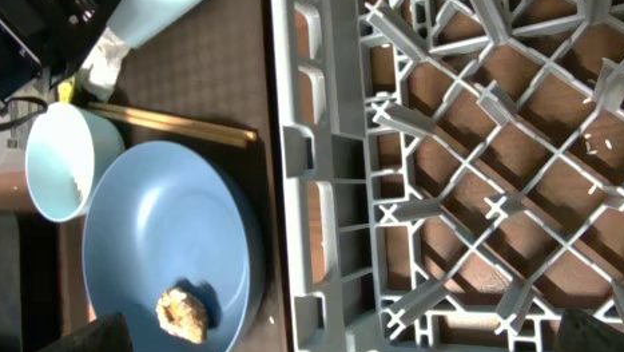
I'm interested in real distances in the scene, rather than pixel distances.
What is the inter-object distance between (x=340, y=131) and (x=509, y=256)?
13.7 centimetres

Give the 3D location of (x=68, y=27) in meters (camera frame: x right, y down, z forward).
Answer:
(-0.173, -0.106, 0.326)

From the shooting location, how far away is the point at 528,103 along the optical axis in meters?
0.26

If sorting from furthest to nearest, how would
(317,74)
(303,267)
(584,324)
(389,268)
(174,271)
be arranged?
(174,271) > (389,268) > (317,74) > (303,267) > (584,324)

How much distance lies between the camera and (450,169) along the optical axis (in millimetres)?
292

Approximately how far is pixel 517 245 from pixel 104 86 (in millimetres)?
437

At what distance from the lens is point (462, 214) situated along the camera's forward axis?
11.27 inches

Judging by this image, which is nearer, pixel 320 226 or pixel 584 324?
pixel 584 324

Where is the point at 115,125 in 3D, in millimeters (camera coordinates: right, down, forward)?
(-208, -54, 482)

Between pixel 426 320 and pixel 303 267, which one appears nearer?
pixel 303 267

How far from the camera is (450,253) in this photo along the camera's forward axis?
0.953 ft

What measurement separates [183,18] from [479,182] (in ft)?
1.05

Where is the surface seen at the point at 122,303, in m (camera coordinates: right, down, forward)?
(-0.179, 0.121, 0.423)

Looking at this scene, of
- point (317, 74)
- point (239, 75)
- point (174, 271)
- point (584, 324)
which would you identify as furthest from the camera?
point (174, 271)

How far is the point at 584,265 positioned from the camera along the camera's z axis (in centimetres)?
24.5

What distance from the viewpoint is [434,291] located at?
0.843 feet

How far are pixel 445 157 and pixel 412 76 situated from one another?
0.207ft

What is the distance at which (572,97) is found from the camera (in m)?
0.25

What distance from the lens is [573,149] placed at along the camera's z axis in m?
0.25

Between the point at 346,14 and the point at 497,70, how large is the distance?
0.11m

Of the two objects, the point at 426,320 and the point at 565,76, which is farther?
the point at 426,320

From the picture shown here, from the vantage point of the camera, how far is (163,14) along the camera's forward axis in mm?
386

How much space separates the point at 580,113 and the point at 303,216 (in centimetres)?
17.7
